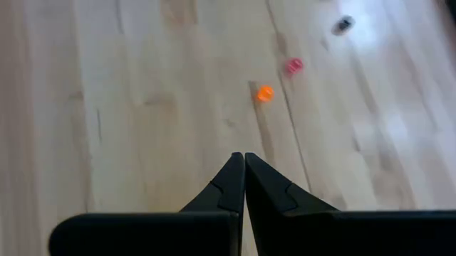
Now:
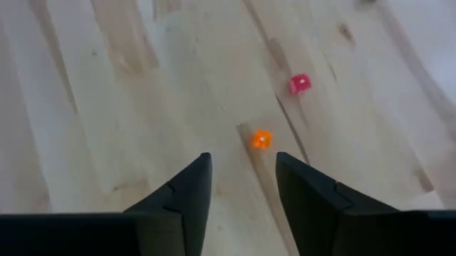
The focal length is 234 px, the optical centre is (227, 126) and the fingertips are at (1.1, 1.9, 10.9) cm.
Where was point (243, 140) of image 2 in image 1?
[251, 92]
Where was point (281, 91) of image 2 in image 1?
[281, 67]
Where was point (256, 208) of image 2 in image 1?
[254, 139]
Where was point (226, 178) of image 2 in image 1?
[236, 116]
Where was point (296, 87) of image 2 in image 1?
[292, 66]
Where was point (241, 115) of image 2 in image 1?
[252, 75]
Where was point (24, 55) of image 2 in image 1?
out of view
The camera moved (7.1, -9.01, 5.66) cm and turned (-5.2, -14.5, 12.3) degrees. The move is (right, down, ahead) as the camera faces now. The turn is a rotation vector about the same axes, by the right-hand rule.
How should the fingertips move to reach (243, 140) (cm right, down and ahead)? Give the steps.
In image 1: (251, 92)
Lens distortion: small
With the camera's turn undone = (251, 92) rotated by (5.2, 14.5, -12.3) degrees = (303, 56)
Shift in y = 56 - 140 = -84 px
Pixels from centre = 56 - 126 = -70 px
Depth = (focal length * move down - pixels from centre * move ahead) / shift = (234 * (-9.01) - (-70) * 5.66) / (-84) = (-2108.34 - (-396.2)) / (-84) = -1712.14 / (-84) = 20.4 cm
Right of the camera = (x - centre x) * depth / focal length = (243 - 227) * 20.4 / 234 = 1.4 cm
Down from the camera = (y - centre y) * depth / focal length = (140 - 126) * 20.4 / 234 = 1.2 cm
Offset = (right, down, depth) - fingertips = (1.4, 1.2, 20.4) - (1.1, 1.9, 10.9) = (0.3, -0.7, 9.5) cm
Between the fingers? no
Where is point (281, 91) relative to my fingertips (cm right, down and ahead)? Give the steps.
In image 1: (281, 67)
Lens distortion: small
With the camera's turn undone = (281, 67) rotated by (5.2, 14.5, -12.3) degrees = (332, 19)
Shift in y = 19 - 91 = -72 px
Pixels from centre = 19 - 126 = -107 px
Depth = (focal length * move down - pixels from centre * move ahead) / shift = (234 * (-9.01) - (-107) * 5.66) / (-72) = (-2108.34 - (-605.62)) / (-72) = -1502.72 / (-72) = 20.9 cm
Right of the camera = (x - centre x) * depth / focal length = (281 - 227) * 20.9 / 234 = 4.8 cm
Down from the camera = (y - centre y) * depth / focal length = (91 - 126) * 20.9 / 234 = -3.1 cm
Offset = (right, down, depth) - fingertips = (4.8, -3.1, 20.9) - (1.1, 1.9, 10.9) = (3.7, -5.0, 10.0) cm
Between the fingers? no
